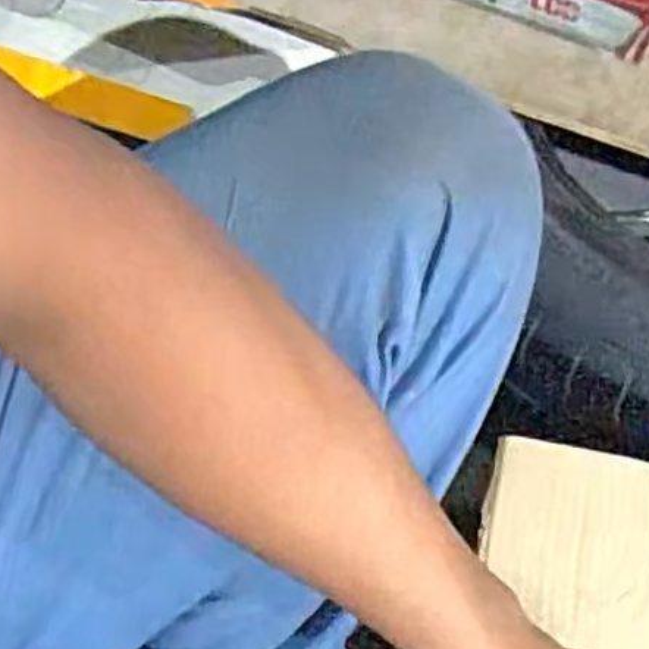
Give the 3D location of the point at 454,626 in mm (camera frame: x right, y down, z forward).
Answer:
(50, 113, 387)

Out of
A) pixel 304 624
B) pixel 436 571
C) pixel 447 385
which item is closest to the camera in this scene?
pixel 436 571

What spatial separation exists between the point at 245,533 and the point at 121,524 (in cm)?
9.9

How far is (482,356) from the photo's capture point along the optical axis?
437 mm

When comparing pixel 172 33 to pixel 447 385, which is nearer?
pixel 447 385

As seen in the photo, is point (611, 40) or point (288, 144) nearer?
point (288, 144)

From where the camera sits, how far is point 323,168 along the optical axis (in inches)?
15.39

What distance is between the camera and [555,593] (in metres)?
0.513

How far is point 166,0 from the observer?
0.665 m

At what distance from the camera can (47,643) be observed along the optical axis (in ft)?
1.509

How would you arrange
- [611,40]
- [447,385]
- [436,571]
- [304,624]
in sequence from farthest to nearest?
[611,40] → [304,624] → [447,385] → [436,571]

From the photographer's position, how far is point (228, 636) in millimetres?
529

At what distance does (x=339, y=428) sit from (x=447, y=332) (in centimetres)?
7.8

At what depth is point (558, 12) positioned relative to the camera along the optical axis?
2.191ft

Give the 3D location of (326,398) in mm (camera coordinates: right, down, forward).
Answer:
(1, 26, 362)

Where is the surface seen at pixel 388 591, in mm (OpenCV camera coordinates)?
(24, 97, 378)

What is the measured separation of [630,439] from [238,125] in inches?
12.38

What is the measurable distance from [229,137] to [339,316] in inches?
3.26

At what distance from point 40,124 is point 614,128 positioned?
425 mm

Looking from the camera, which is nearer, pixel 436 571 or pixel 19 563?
pixel 436 571

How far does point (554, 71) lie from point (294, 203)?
337 millimetres

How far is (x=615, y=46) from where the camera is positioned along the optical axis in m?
0.664

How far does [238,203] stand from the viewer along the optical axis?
40.3 cm
